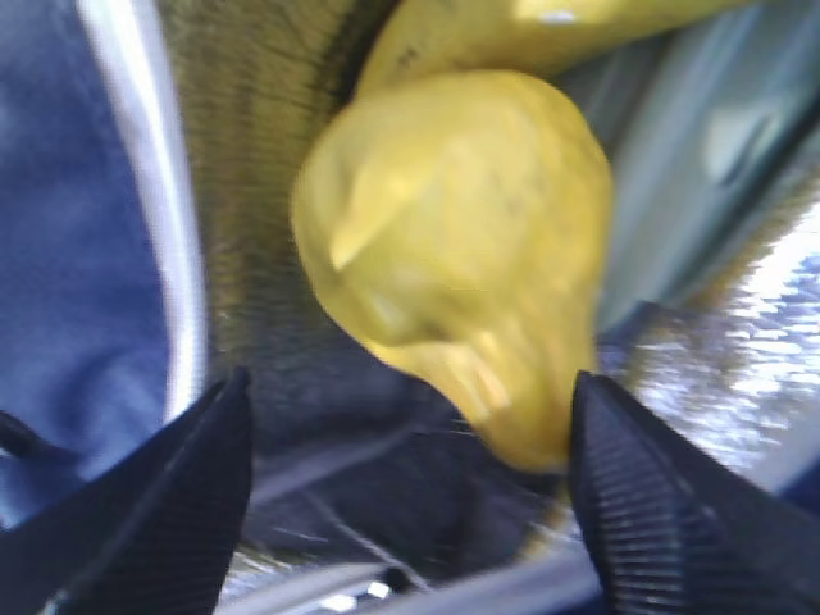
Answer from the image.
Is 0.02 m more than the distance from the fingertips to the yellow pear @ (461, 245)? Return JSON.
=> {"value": false}
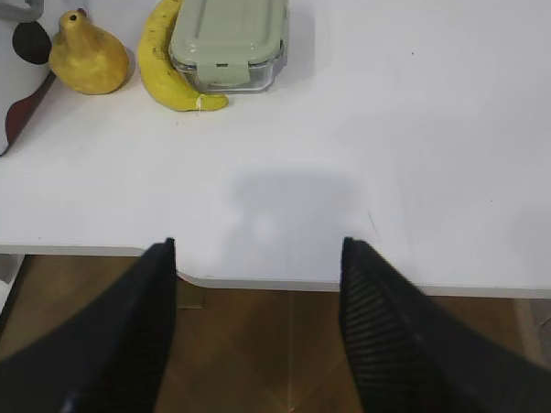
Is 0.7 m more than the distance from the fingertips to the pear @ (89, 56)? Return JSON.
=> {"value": true}
